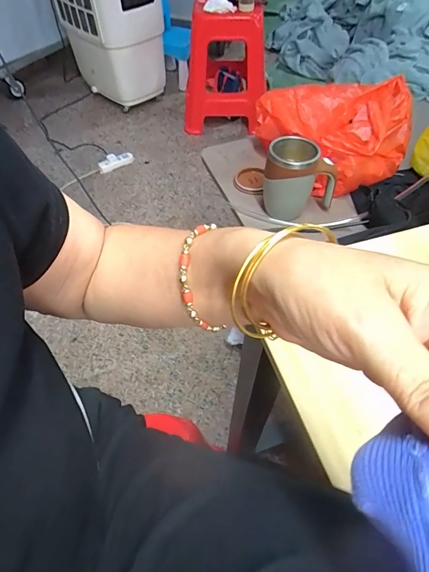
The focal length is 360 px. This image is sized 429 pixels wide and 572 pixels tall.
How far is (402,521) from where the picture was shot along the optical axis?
0.386ft

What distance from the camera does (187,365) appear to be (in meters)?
1.093

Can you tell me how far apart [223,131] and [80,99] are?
82.4 cm

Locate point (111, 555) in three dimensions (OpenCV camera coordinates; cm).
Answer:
(-6.6, 17.3, 23.3)

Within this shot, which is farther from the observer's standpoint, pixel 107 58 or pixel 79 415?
pixel 107 58

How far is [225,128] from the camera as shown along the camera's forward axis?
180.4cm

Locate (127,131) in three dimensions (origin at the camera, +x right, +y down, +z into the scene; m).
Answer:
(-0.448, -0.795, 1.856)

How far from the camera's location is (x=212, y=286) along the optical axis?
21.8cm

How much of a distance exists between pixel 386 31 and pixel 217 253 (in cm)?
199.8

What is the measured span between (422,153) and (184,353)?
802 mm

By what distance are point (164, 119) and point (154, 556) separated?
2.009 metres

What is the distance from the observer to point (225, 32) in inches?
60.14

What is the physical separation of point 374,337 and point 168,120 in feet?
6.513

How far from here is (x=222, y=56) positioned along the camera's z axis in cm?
212.0

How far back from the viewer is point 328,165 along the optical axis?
2.070 ft

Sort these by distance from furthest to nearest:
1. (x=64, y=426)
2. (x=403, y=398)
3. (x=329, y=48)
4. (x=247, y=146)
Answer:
(x=329, y=48)
(x=247, y=146)
(x=64, y=426)
(x=403, y=398)

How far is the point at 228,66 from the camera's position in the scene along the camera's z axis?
1.764 m

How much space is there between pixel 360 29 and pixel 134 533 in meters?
2.733

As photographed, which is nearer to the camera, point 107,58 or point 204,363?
point 204,363

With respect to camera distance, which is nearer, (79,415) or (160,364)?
(79,415)

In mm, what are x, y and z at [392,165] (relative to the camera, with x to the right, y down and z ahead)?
(362, -245, 734)

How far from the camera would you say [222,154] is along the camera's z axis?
83.8 cm

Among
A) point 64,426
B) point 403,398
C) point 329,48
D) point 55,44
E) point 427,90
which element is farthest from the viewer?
point 329,48
